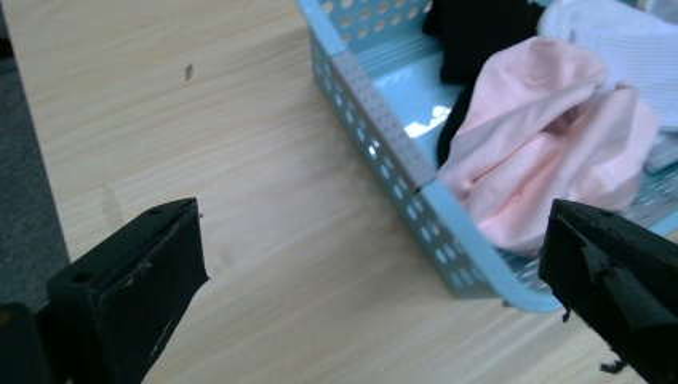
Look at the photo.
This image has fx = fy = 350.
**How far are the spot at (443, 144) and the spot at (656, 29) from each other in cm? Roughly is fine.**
18

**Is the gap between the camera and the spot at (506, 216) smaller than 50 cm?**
yep

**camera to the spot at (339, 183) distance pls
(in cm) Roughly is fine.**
24

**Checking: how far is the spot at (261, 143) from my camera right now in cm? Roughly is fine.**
24

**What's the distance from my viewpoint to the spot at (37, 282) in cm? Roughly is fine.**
77

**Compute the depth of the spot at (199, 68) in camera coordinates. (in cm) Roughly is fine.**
26

